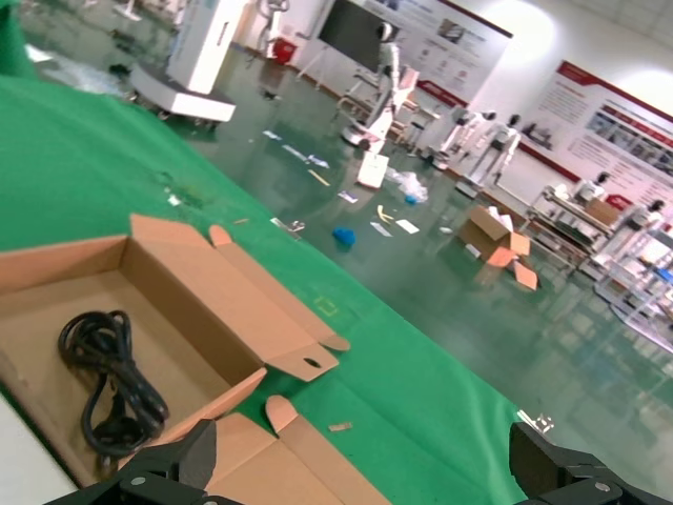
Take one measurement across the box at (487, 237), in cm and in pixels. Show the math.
Actual size ≈ 61.6 cm
Edges: (466, 222), (515, 256)
Size in pixels = √((515 - 466)² + (256 - 222)²) = 60 px
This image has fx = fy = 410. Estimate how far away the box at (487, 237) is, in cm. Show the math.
Depth = focal length · actual size / size in pixels = 410 · 61.6 / 60 = 420.9 cm
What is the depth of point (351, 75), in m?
7.240
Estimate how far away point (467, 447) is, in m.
0.573
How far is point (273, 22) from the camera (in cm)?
294.3
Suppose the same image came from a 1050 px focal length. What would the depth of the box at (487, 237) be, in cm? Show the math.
Depth = focal length · actual size / size in pixels = 1050 · 61.6 / 60 = 1078.0 cm
